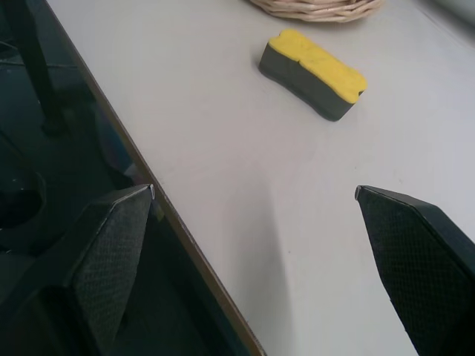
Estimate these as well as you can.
To pick up the sponge, how wide is it across? Tell me briefly.
=> About 37 millimetres across.
How far does the sponge extend at its longest? Tell me briefly.
=> Looks like 72 millimetres.
